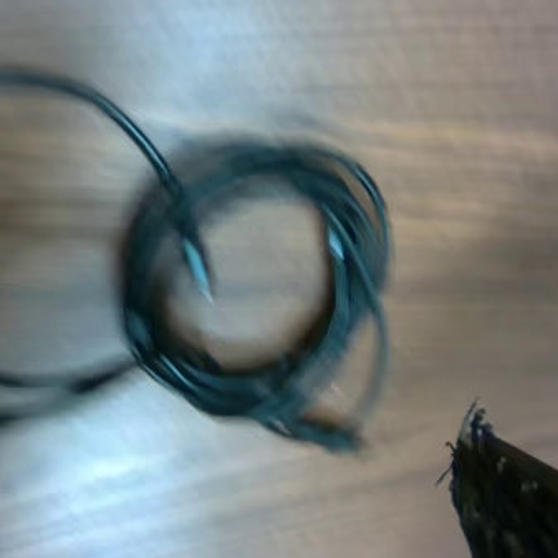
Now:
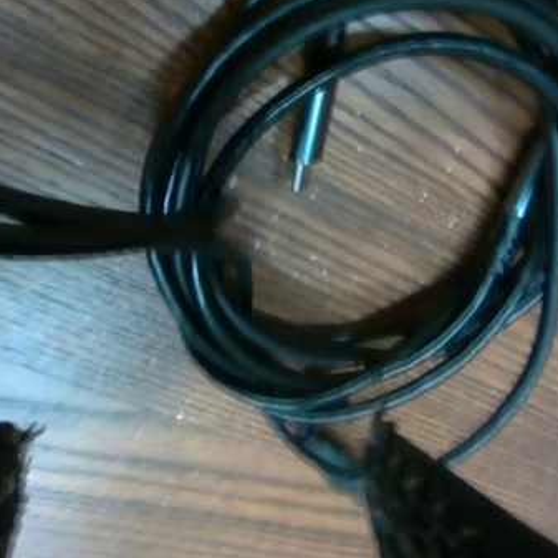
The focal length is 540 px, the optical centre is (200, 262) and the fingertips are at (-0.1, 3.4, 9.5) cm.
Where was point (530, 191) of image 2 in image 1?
[338, 244]
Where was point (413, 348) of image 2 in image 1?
[312, 350]
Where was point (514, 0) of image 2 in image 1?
[274, 171]
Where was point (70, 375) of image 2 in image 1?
[135, 450]
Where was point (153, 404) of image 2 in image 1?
[190, 446]
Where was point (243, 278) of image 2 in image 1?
[204, 352]
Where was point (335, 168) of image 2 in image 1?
[227, 274]
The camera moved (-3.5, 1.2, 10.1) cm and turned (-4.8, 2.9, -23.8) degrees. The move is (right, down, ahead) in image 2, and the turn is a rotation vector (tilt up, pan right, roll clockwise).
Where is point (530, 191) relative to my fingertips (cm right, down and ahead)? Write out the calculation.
Match in image 1: (338, 244)
Lens distortion: small
Corrected for the turn = (338, 244) rotated by (4.8, -2.9, 23.8) degrees = (315, 252)
Shift in x = 315 - 530 = -215 px
Pixels from centre = 315 - 200 = 115 px
Depth = (focal length * move right - pixels from centre * move ahead) / shift = (540 * (-3.5) - 115 * 10.1) / (-215) = (-1890 - 1161.5) / (-215) = -3051.5 / (-215) = 14.2 cm
Right of the camera = (x - centre x) * depth / focal length = (530 - 200) * 14.2 / 540 = 8.7 cm
Down from the camera = (y - centre y) * depth / focal length = (191 - 262) * 14.2 / 540 = -1.9 cm
From the fingertips = (right, down, depth) - fingertips = (8.7, -1.9, 14.2) - (-0.1, 3.4, 9.5) = (8.8, -5.3, 4.7) cm
Between the fingers? no
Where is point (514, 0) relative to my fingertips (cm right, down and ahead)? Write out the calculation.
Match in image 1: (274, 171)
Lens distortion: small
Corrected for the turn = (274, 171) rotated by (4.8, -2.9, 23.8) degrees = (288, 158)
Shift in x = 288 - 514 = -226 px
Pixels from centre = 288 - 200 = 88 px
Depth = (focal length * move right - pixels from centre * move ahead) / shift = (540 * (-3.5) - 88 * 10.1) / (-226) = (-1890 - 888.8) / (-226) = -2778.8 / (-226) = 12.3 cm
Right of the camera = (x - centre x) * depth / focal length = (514 - 200) * 12.3 / 540 = 7.2 cm
Down from the camera = (y - centre y) * depth / focal length = (0 - 262) * 12.3 / 540 = -6.0 cm
From the fingertips = (right, down, depth) - fingertips = (7.2, -6.0, 12.3) - (-0.1, 3.4, 9.5) = (7.3, -9.4, 2.8) cm
Between the fingers? no
